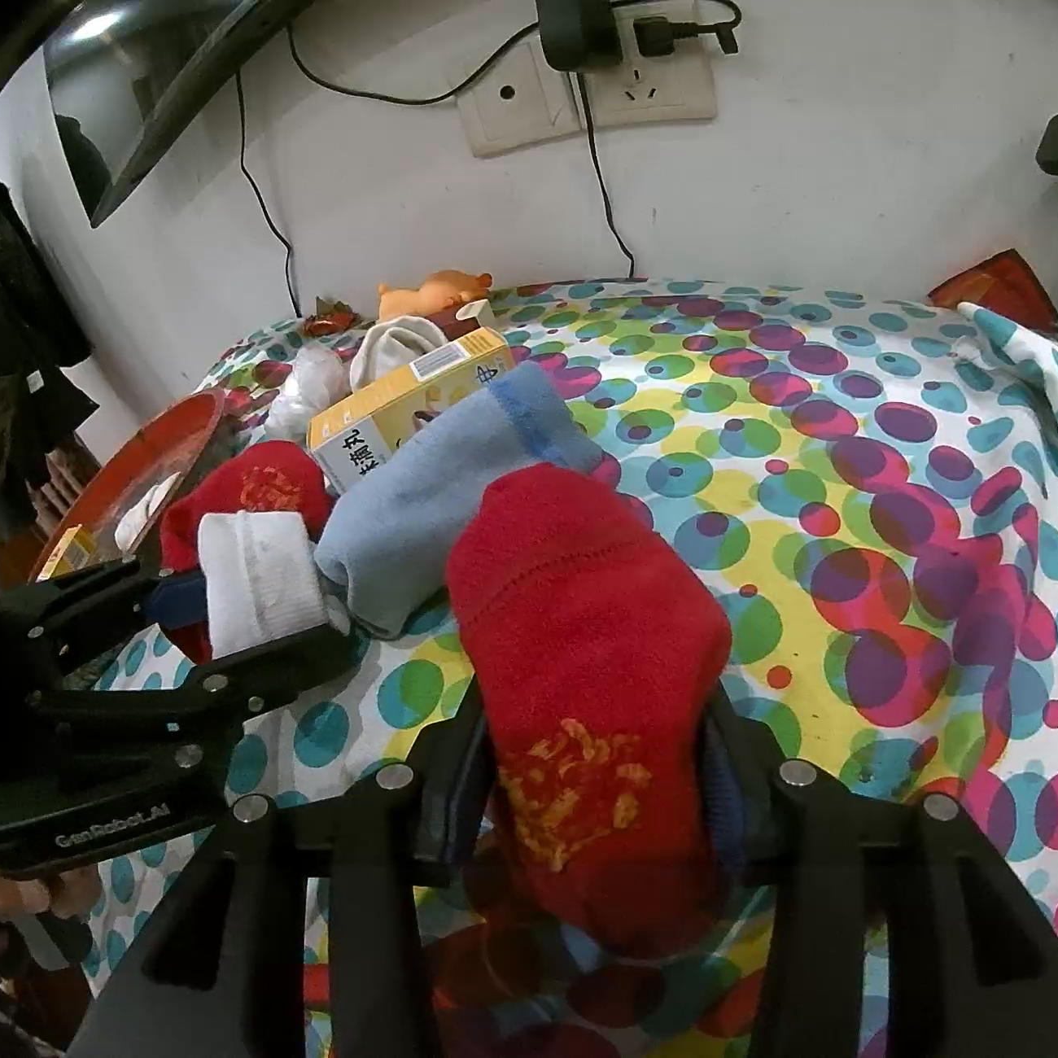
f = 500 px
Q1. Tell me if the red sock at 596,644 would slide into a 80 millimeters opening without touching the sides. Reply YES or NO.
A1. YES.

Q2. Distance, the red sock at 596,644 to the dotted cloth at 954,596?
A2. The red sock at 596,644 and the dotted cloth at 954,596 are 111 millimeters apart.

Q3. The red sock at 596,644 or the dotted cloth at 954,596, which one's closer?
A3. Measured from the camera, the closer of the dotted cloth at 954,596 and the red sock at 596,644 is the red sock.

